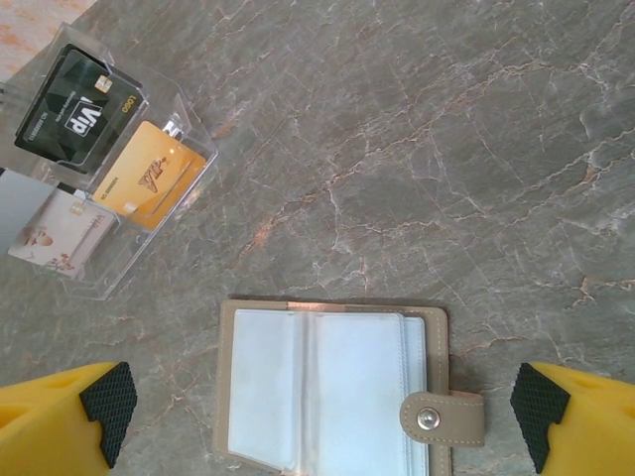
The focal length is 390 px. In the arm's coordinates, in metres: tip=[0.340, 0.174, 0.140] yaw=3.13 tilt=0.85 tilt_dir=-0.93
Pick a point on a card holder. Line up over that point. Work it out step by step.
Card holder: pixel (299, 412)
Going straight down, the gripper lands at: (462, 343)
Offset right in the picture ≈ -0.097 m
Offset up in the picture ≈ -0.043 m
Picture right, in the arm's axes = (cos(yaw), sin(yaw)) = (cos(3.13), sin(3.13)) = (-1.000, 0.012)
Picture up, in the arm's axes = (-sin(yaw), cos(yaw)) = (-0.012, -1.000)
Move = offset right × picture right + offset up × picture up = -0.097 × (-1.000, 0.012) + (-0.043) × (-0.012, -1.000) = (0.098, 0.042) m
New position = tip + move = (0.340, 0.174) + (0.098, 0.042) = (0.438, 0.216) m
Distance to move = √(0.098² + 0.042²) = 0.107 m
Lined up before moving (within 0.02 m)? 0.107 ≥ 0.02, so no
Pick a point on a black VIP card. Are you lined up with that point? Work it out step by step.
Black VIP card: pixel (82, 104)
Going straight down, the gripper lands at: (462, 343)
Offset right in the picture ≈ -0.246 m
Offset up in the picture ≈ 0.170 m
Picture right, in the arm's axes = (cos(yaw), sin(yaw)) = (cos(3.13), sin(3.13)) = (-1.000, 0.012)
Picture up, in the arm's axes = (-sin(yaw), cos(yaw)) = (-0.012, -1.000)
Move = offset right × picture right + offset up × picture up = -0.246 × (-1.000, 0.012) + 0.170 × (-0.012, -1.000) = (0.244, -0.173) m
New position = tip + move = (0.340, 0.174) + (0.244, -0.173) = (0.584, 0.001) m
Distance to move = √(0.244² + (-0.173)²) = 0.299 m
Lined up (within 0.02 m)? 0.299 ≥ 0.02, so no
